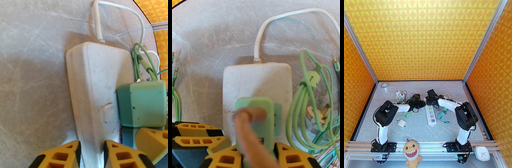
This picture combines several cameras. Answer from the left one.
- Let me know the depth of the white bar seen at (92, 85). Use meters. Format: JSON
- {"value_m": 0.083}
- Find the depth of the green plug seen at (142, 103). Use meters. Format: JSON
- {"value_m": 0.084}
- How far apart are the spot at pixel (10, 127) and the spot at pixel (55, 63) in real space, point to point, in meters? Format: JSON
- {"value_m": 0.068}
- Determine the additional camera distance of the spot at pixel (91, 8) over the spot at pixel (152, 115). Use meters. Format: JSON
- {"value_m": 0.049}
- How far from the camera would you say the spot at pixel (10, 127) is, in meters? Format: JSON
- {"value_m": 0.065}
